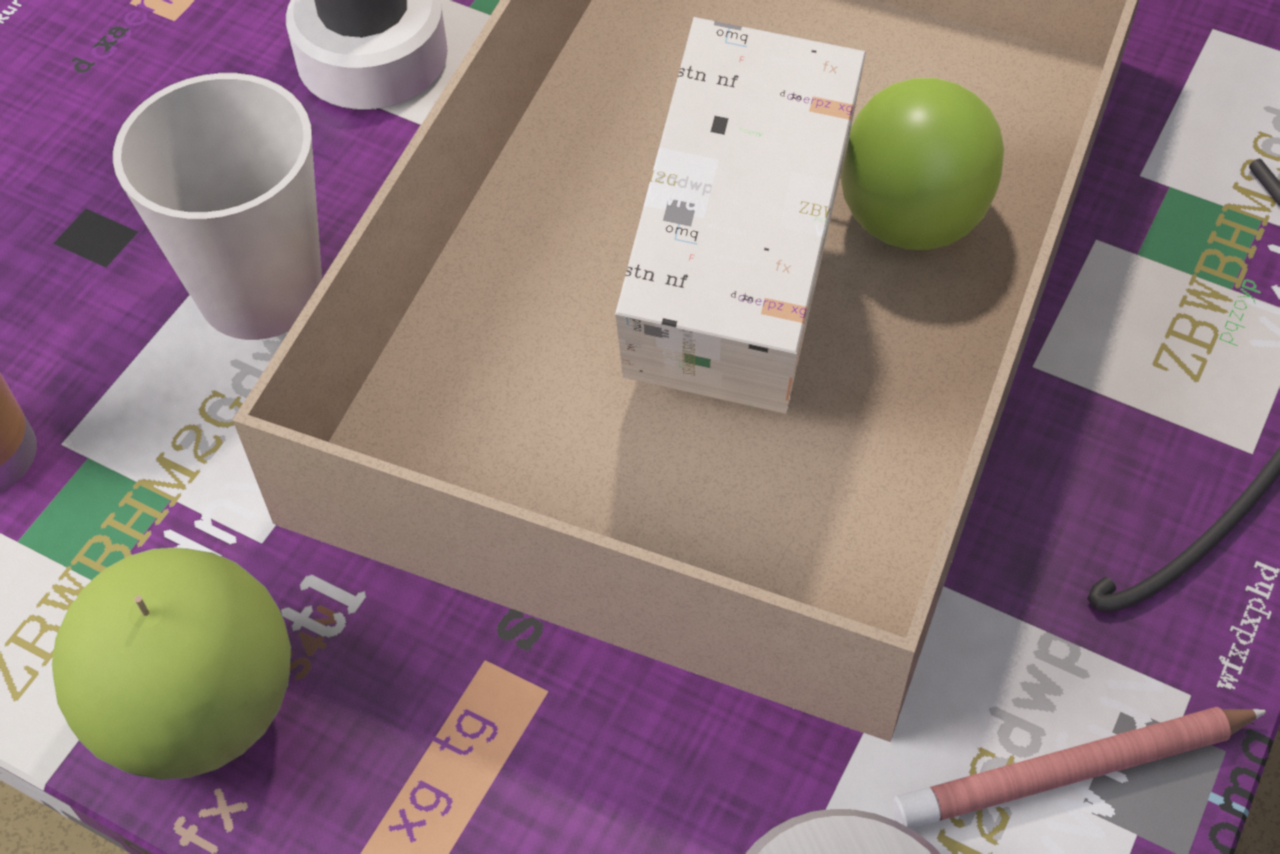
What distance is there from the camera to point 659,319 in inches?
24.55

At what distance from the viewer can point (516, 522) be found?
1.971 feet

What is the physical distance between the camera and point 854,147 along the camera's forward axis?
0.716 meters

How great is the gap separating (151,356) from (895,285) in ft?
1.068

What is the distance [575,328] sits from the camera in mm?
733

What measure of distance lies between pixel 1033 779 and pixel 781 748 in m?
0.091

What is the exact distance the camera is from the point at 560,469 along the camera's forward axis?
0.693m

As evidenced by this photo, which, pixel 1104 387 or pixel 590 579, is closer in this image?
pixel 590 579

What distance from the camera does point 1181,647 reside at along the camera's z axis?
64.7 cm

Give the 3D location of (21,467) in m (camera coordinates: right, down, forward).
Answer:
(-0.254, 0.017, 0.696)

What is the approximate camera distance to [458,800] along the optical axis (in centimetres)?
61.8

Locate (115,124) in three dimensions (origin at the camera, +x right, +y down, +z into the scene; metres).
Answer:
(-0.251, -0.145, 0.810)

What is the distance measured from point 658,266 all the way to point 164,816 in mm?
271

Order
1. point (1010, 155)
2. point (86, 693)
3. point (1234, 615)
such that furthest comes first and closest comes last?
point (1010, 155) → point (1234, 615) → point (86, 693)

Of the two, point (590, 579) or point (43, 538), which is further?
point (43, 538)

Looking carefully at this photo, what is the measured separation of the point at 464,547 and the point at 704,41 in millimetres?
216

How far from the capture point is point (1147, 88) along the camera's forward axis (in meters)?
0.811
